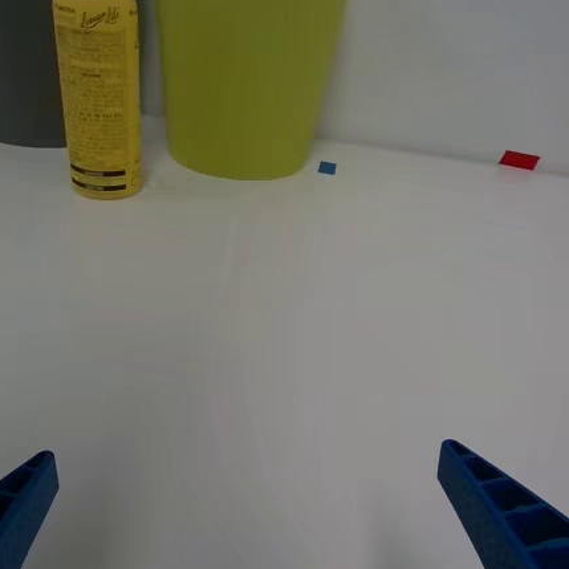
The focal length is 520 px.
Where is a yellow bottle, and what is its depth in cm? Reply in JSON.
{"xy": [97, 69], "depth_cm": 40.1}
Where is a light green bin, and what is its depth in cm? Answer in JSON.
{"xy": [251, 31], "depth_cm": 44.4}
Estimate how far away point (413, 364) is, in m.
0.32
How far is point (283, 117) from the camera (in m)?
0.50
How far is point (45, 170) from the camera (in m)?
0.51
